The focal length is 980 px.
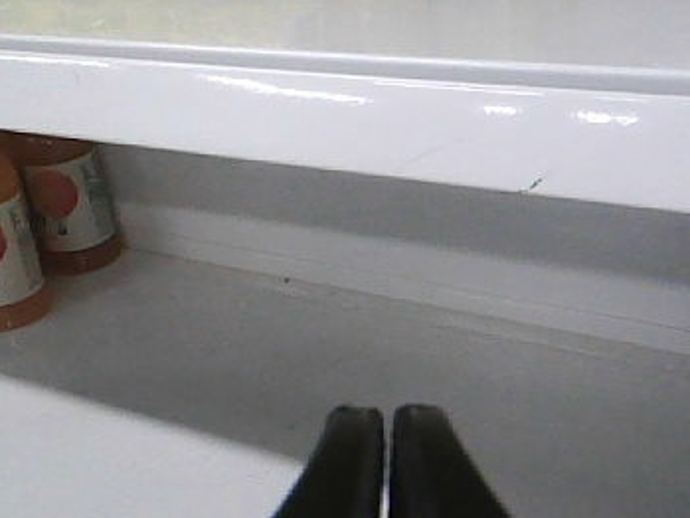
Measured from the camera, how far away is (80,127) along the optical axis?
335mm

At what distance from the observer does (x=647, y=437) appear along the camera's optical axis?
57.7cm

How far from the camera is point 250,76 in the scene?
12.27 inches

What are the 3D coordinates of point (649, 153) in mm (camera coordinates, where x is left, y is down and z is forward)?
(-78, -27, 245)

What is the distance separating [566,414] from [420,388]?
10.1 centimetres

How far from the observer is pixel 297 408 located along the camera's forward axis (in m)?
0.654

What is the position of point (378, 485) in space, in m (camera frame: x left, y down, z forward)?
(-0.003, 0.022, 0.097)

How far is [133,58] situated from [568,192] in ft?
0.540

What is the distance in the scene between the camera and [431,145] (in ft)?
0.898

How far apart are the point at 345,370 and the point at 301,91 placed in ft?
1.352

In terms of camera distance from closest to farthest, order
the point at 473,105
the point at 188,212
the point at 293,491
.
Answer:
the point at 293,491
the point at 473,105
the point at 188,212

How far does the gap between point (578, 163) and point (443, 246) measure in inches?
18.39

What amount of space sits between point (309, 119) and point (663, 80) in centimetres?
10.4

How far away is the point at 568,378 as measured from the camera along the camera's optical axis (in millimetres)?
641

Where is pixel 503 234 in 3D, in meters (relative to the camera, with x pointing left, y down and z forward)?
(-0.112, -0.018, 0.687)

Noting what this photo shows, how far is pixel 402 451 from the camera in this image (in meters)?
0.104

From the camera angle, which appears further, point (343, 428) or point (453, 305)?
point (453, 305)

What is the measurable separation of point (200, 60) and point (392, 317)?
44.7cm

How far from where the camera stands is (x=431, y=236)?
0.723 m

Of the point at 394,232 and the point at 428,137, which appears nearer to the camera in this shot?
the point at 428,137

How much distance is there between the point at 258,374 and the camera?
2.285 ft

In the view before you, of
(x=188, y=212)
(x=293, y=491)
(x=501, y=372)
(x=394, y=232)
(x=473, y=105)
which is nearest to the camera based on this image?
(x=293, y=491)

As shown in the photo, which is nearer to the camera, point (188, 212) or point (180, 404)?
point (180, 404)
